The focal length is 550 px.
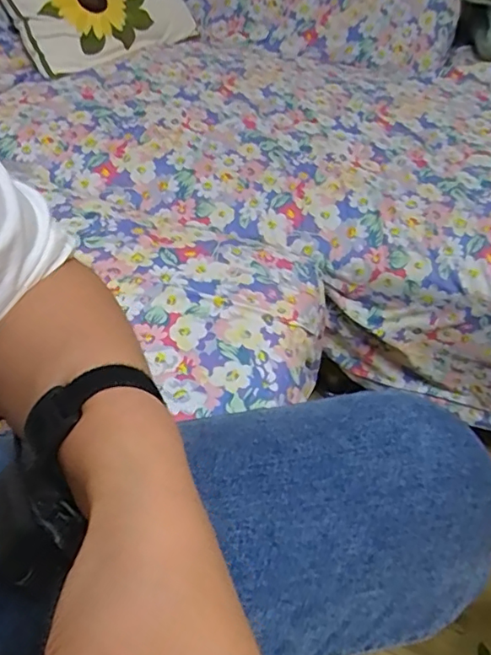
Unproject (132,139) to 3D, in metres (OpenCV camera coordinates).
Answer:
(-0.185, -0.310, 0.881)

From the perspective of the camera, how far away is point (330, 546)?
34.0 centimetres

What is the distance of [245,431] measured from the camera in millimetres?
390

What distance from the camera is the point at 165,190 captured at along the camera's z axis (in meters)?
0.821

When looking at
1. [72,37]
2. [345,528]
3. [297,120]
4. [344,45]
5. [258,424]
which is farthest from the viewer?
[344,45]

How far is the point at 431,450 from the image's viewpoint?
35.9 cm

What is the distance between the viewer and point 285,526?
1.131 feet

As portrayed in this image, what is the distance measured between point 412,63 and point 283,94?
494 millimetres

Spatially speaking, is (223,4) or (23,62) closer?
(23,62)

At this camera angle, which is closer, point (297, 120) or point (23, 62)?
point (297, 120)

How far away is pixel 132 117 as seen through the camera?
92.1cm

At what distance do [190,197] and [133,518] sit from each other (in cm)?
66.5

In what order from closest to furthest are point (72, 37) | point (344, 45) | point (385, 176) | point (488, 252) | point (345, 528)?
point (345, 528)
point (488, 252)
point (385, 176)
point (72, 37)
point (344, 45)

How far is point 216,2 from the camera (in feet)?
4.313

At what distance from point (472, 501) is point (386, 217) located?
1.633ft

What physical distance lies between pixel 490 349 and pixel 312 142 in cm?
42.6

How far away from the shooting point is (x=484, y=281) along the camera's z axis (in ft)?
2.419

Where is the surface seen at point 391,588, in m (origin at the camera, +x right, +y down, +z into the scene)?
(0.091, 0.162, 0.354)

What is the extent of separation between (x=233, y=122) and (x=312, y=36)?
0.545 m

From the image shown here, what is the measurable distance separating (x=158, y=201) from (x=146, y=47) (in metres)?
0.564

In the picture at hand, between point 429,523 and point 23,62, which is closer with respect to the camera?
point 429,523

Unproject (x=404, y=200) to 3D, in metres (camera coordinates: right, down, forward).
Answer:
(0.234, -0.188, 0.794)

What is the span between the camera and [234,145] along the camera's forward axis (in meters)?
0.873
